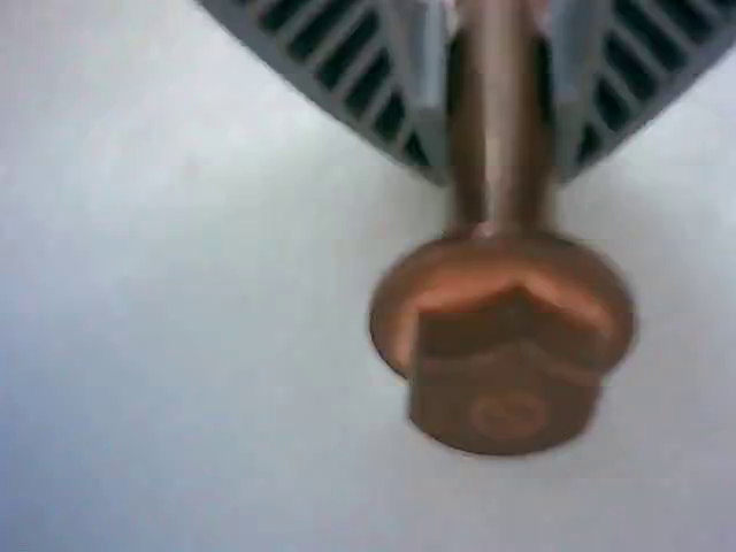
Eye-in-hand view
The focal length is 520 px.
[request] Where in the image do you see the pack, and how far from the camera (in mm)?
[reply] Not in frame
[request] At which pixel can you see a bolt, and how far away, in mm?
[reply] (503,345), 65 mm
[request] What depth does the camera see pixel (413,97) at? In mm, please.
[reply] About 75 mm
